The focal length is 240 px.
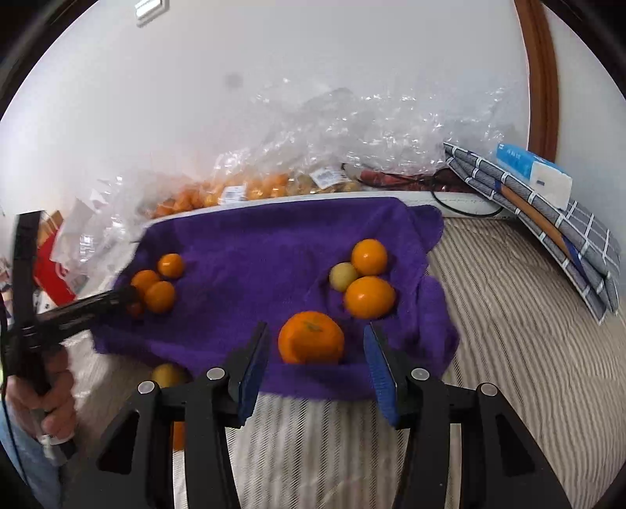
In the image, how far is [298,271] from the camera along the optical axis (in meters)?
0.24

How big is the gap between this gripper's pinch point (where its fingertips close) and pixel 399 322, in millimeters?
72

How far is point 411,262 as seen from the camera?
0.608ft

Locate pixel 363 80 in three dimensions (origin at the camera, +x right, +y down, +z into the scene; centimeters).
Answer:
(8.1, -32.7, 32.9)

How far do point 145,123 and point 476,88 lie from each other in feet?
2.30

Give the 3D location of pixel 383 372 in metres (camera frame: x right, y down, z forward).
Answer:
(0.025, 0.041, 0.083)

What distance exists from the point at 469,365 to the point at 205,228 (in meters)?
0.34

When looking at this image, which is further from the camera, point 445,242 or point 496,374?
point 445,242

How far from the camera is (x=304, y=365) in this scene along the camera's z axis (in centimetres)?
12.8

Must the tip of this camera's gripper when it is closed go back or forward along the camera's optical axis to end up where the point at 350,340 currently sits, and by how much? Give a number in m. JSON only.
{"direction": "forward", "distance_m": 0.039}

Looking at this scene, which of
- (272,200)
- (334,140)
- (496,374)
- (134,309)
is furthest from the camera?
(334,140)

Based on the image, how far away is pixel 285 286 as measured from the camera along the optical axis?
22.5cm

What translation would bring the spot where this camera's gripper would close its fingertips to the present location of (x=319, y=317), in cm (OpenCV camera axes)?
(0.0, -0.4, 2.3)

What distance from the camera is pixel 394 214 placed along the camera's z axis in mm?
244

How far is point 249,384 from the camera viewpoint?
0.07 metres

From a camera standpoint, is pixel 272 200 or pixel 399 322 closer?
pixel 399 322

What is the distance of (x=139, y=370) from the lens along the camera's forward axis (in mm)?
169

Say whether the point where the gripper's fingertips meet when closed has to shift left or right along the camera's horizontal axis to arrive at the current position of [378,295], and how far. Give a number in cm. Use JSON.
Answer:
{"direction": "right", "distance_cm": 4.2}

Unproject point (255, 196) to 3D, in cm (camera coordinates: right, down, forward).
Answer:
(-9.4, -10.5, 34.7)

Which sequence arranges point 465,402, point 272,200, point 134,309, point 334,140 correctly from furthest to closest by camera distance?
point 334,140
point 272,200
point 134,309
point 465,402

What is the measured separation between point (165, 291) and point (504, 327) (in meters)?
0.32

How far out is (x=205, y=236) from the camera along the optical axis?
0.31 metres

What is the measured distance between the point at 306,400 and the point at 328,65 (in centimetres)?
47.3

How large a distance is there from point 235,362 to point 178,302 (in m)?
0.19

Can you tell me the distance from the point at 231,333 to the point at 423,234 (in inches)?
8.52

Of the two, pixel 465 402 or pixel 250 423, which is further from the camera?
pixel 250 423

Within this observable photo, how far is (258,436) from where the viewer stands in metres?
0.13
